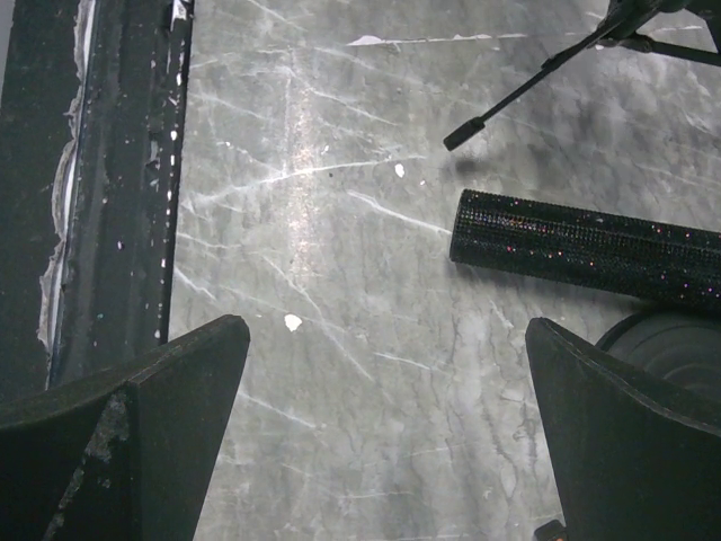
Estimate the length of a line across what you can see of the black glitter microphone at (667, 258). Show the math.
Physical size: about 3.7 cm
Edge pixels: (659, 300), (675, 225)
Apparent size = sqrt((675 - 659)^2 + (300 - 225)^2) = 77 px
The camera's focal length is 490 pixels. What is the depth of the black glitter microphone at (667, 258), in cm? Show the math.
Depth = focal length * physical size / apparent size = 490 * 3.7 / 77 = 23.5 cm
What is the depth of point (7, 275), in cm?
28.6
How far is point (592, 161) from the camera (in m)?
0.28
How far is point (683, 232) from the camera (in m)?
0.24
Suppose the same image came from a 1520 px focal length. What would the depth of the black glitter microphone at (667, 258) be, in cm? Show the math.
Depth = focal length * physical size / apparent size = 1520 * 3.7 / 77 = 73.0 cm
